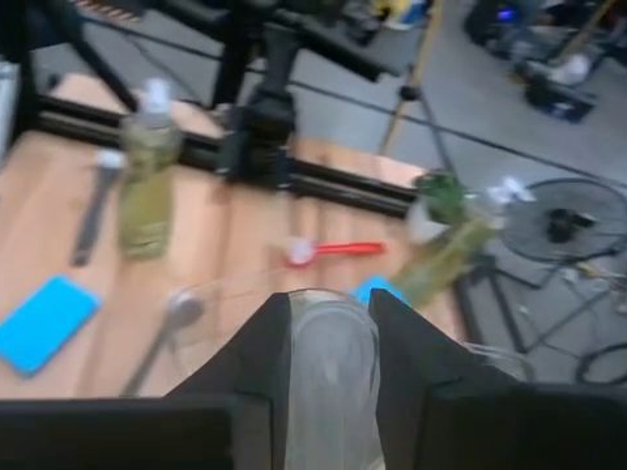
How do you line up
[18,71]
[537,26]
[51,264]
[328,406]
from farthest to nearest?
[537,26] > [18,71] > [51,264] > [328,406]

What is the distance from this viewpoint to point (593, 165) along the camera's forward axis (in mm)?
3764

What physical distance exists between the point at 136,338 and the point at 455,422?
49.4 centimetres

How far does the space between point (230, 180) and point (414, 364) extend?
2.237 ft

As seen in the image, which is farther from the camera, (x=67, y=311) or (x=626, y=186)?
(x=626, y=186)

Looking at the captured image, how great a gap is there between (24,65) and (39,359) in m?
0.41

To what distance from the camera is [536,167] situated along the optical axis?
3.37 m

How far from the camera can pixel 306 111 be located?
277.3 centimetres

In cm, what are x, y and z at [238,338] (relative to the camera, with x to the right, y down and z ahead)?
(-1.4, 1.9, 7.5)

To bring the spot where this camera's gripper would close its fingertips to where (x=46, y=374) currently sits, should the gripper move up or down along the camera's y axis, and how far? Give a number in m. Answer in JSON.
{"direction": "down", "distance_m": 0.128}

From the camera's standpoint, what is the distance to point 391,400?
0.08 metres

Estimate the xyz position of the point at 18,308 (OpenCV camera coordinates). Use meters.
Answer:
(-0.325, 0.081, 0.440)

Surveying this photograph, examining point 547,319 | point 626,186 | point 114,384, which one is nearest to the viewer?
point 114,384

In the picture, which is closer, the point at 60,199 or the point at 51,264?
the point at 51,264

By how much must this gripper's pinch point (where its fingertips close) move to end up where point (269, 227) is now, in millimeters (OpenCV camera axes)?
(-74, -31, 572)

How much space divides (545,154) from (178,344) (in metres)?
3.79

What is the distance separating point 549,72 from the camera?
441.1cm

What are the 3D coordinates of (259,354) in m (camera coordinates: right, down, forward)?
(-0.009, 0.020, 0.070)

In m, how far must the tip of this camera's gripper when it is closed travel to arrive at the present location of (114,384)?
0.42

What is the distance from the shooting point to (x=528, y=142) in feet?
11.90

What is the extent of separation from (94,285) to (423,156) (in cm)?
266.7

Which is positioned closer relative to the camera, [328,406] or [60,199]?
[328,406]

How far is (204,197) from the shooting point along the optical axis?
67.5cm

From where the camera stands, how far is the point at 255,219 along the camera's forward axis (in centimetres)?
68.1

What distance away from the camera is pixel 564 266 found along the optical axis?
2.35 meters

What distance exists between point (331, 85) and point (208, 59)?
91.2 centimetres

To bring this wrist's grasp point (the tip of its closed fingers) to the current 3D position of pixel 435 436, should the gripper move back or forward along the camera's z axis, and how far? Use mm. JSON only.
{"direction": "back", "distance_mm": 48}
